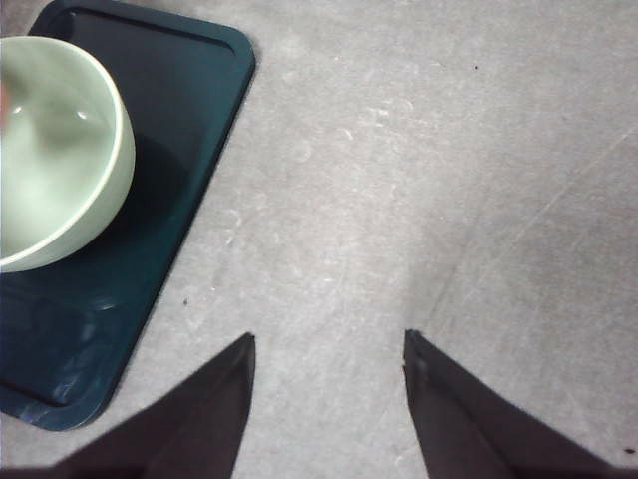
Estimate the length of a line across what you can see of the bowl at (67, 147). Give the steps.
Actual size ~ 11.6 cm
Opposite edges: (67, 43), (67, 255)
Size in the image = 255 - 43 = 212 px
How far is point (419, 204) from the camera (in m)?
0.27
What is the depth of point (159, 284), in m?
0.26
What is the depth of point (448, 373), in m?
0.10
